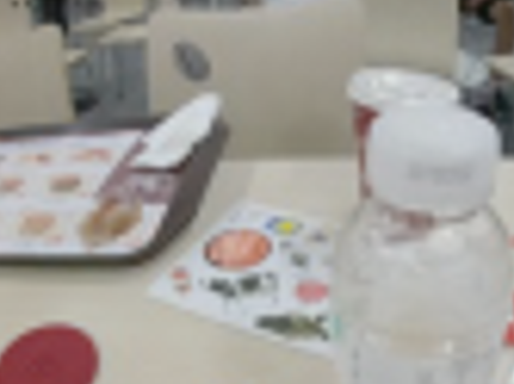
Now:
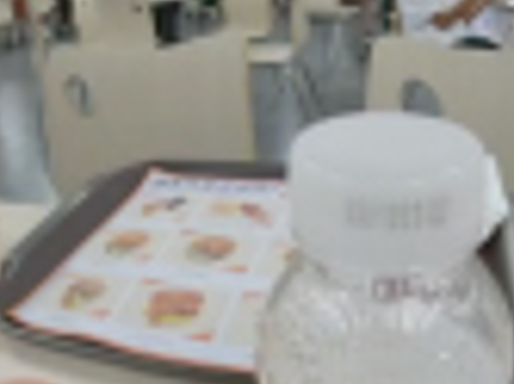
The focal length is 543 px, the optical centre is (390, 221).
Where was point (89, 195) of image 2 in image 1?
out of view
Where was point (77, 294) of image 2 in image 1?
out of view
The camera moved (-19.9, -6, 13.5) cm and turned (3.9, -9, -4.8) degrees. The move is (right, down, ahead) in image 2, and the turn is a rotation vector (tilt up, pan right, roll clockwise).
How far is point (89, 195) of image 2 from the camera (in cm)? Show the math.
Match in image 1: out of view, so can't triangulate
Depth ≈ 47.9 cm
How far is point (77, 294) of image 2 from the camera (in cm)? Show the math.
Match in image 1: out of view, so can't triangulate
Depth ≈ 37.7 cm
